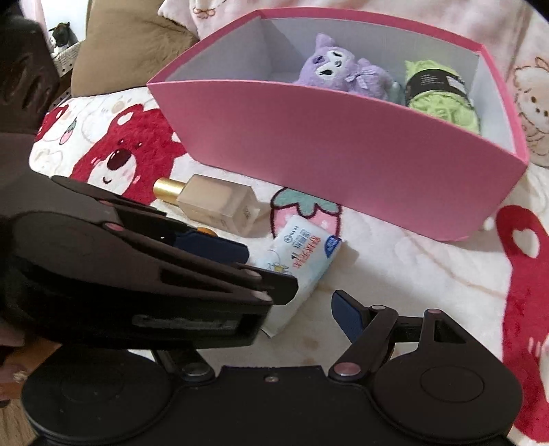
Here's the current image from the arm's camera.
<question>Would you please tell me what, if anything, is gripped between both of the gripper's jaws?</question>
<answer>Nothing, the jaws are open.</answer>
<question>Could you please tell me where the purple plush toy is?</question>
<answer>The purple plush toy is in the box, next to a green bundle with a black band.</answer>
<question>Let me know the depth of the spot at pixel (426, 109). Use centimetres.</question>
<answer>16.9</answer>
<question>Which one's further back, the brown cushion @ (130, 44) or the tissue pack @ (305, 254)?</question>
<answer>brown cushion</answer>
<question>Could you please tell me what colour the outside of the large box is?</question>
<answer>The outside of the large box is pink.</answer>
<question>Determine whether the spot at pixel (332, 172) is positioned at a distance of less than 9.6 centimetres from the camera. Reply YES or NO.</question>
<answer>NO.</answer>
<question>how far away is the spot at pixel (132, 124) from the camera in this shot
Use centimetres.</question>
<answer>33.8</answer>
